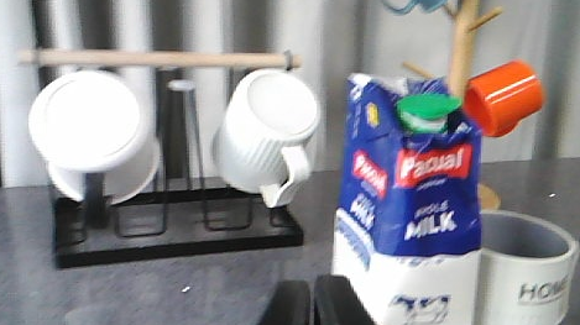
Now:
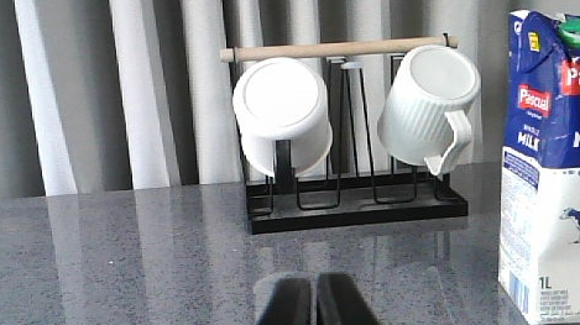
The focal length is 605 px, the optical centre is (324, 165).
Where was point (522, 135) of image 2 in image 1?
[356, 204]
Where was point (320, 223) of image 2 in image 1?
[142, 255]
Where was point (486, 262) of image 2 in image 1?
hidden
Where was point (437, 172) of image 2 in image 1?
[272, 204]
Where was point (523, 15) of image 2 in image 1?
[362, 82]
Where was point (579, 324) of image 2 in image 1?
out of view
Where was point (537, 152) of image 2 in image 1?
[370, 230]
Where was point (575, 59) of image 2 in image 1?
[413, 147]
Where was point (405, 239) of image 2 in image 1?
[233, 279]
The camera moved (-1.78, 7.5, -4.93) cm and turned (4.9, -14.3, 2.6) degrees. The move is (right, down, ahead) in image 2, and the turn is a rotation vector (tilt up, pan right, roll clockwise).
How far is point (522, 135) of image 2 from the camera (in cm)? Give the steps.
Match in image 1: (356, 204)
Lens distortion: small
Without the rotation = (356, 204) rotated by (-4.9, 14.3, -2.6) degrees = (517, 255)
Shift in y = 255 - 135 = 120 px
Pixels from centre = 255 - 165 = 90 px
Depth = (focal length * move down - pixels from centre * move ahead) / shift = (605 * 7.5 - 90 * (-4.93)) / 120 = (4537.5 - (-443.7)) / 120 = 4981.2 / 120 = 41.5 cm
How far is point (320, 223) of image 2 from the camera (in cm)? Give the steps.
Match in image 1: (142, 255)
Lens distortion: small
Without the rotation = (142, 255) rotated by (-4.9, 14.3, -2.6) degrees = (302, 309)
Shift in y = 309 - 223 = 86 px
Pixels from centre = 309 - 165 = 144 px
Depth = (focal length * move down - pixels from centre * move ahead) / shift = (605 * 7.5 - 144 * (-4.93)) / 86 = (4537.5 - (-709.92)) / 86 = 5247.42 / 86 = 61.0 cm
